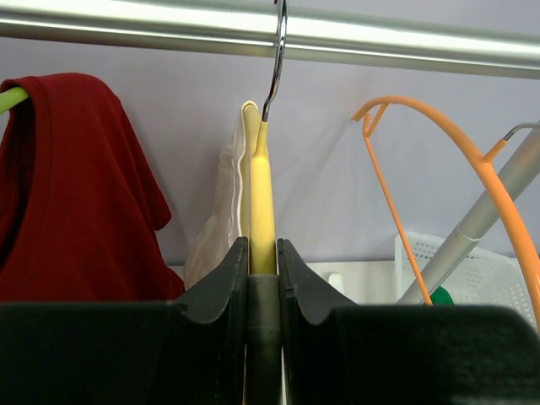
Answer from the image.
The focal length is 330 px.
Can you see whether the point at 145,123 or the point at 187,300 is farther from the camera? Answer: point at 145,123
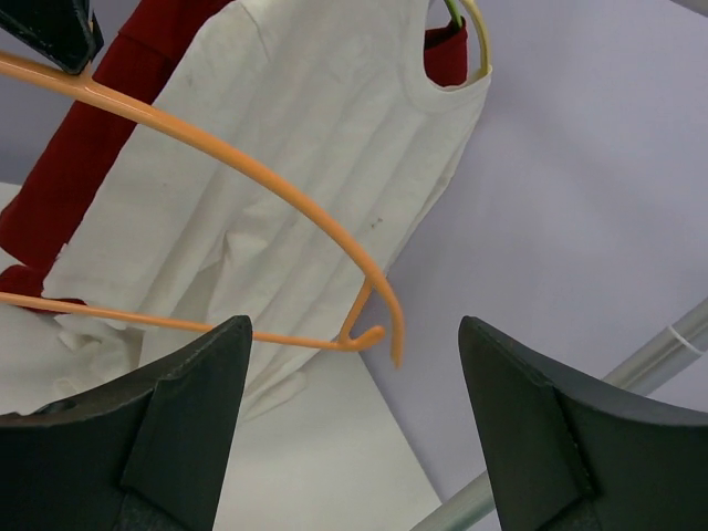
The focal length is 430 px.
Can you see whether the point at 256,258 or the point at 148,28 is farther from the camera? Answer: point at 256,258
